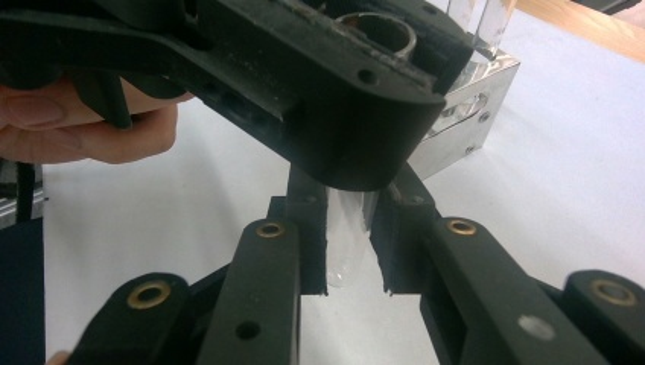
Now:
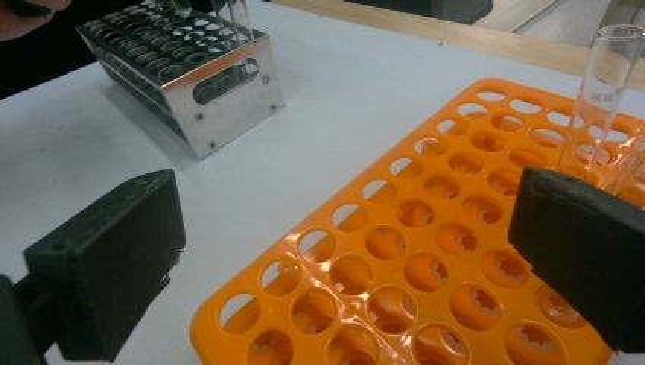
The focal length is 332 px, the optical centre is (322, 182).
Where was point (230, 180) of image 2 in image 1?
hidden
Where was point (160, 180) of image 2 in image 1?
on the gripper
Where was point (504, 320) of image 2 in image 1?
out of view
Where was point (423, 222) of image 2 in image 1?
out of view
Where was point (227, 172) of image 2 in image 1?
hidden
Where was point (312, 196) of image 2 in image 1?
hidden
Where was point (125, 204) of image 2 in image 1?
on the gripper
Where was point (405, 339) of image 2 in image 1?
out of view
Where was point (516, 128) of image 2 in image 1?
out of view
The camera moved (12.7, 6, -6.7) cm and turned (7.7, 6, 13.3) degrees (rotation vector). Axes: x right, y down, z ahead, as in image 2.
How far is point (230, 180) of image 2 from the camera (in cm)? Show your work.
Match in image 1: hidden, so can't triangulate
Depth by eye ≈ 27.0 cm
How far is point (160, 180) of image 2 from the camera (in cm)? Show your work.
Match in image 1: it moves with the camera, so can't triangulate
Depth by eye ≈ 7.7 cm
